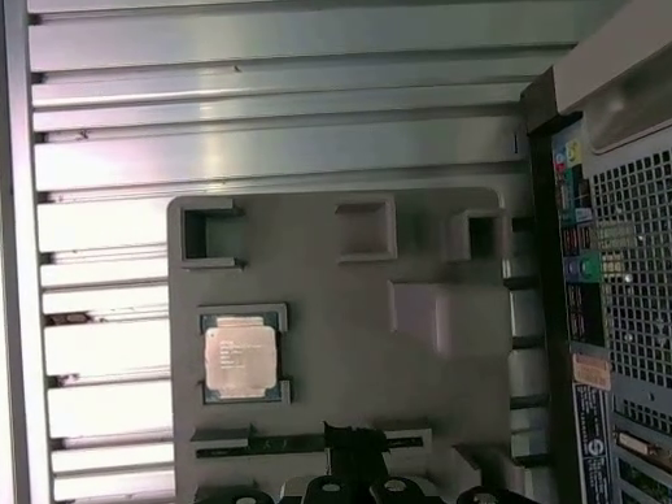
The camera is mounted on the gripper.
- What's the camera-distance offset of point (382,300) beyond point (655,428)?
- 76mm
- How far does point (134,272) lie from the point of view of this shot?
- 331mm
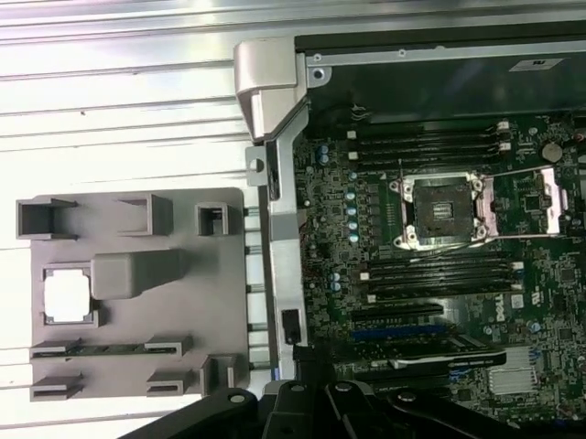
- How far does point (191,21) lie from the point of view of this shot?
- 385mm
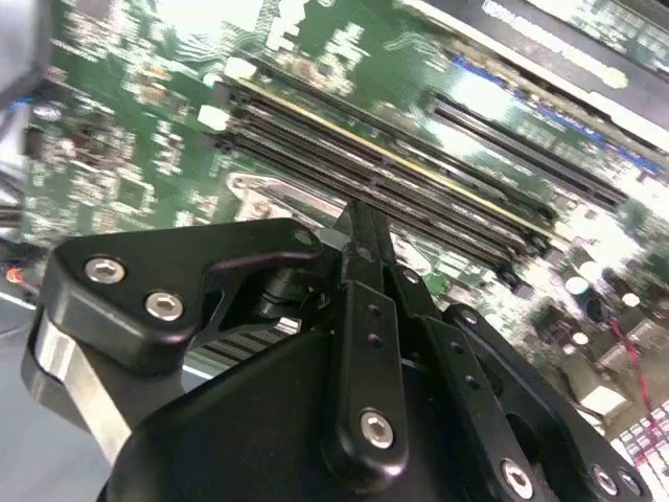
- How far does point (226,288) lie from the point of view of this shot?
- 96mm
